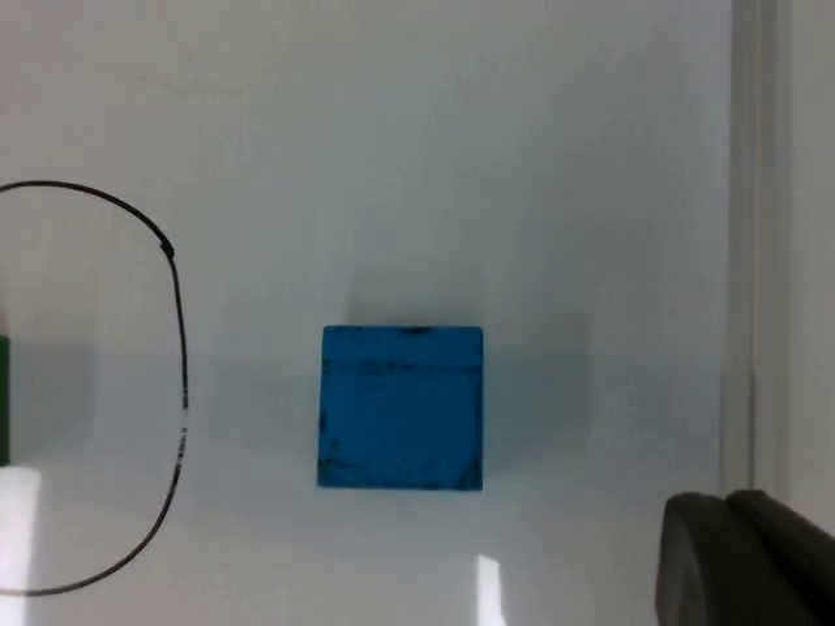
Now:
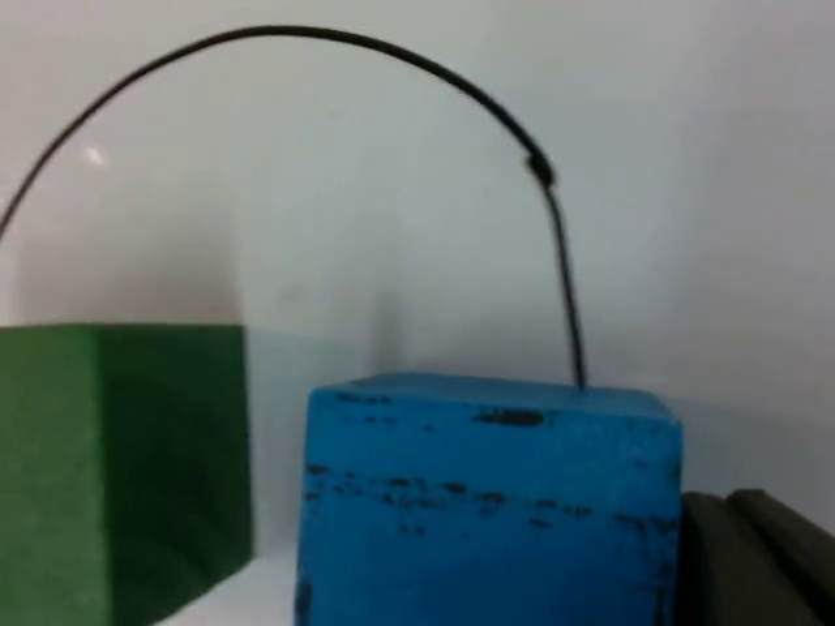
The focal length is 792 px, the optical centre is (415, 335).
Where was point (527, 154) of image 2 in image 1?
[160, 242]
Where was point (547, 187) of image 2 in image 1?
[171, 258]
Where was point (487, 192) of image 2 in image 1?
[141, 261]
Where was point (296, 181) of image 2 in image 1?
[39, 258]
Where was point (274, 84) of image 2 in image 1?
[28, 207]
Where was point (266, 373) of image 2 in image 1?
[21, 363]
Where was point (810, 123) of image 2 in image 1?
[292, 226]
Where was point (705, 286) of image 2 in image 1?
[247, 305]
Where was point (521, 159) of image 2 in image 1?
[158, 245]
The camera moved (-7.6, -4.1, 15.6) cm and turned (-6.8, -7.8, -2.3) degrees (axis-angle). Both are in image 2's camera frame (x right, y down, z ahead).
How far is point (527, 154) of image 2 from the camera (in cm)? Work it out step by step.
In image 1: (160, 242)
Lens distortion: small
Corrected for the turn = (160, 242) rotated by (6.8, 7.8, 2.3) degrees = (276, 142)
Shift in x = 276 - 527 = -251 px
Pixels from centre = 276 - 415 = -139 px
Depth = (focal length * move right - pixels from centre * move ahead) / shift = (792 * (-7.6) - (-139) * 15.6) / (-251) = (-6019.2 - (-2168.4)) / (-251) = -3850.8 / (-251) = 15.3 cm
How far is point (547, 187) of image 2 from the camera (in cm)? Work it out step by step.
In image 1: (171, 258)
Lens distortion: small
Corrected for the turn = (171, 258) rotated by (6.8, 7.8, 2.3) degrees = (287, 158)
Shift in x = 287 - 547 = -260 px
Pixels from centre = 287 - 415 = -128 px
Depth = (focal length * move right - pixels from centre * move ahead) / shift = (792 * (-7.6) - (-128) * 15.6) / (-260) = (-6019.2 - (-1996.8)) / (-260) = -4022.4 / (-260) = 15.5 cm
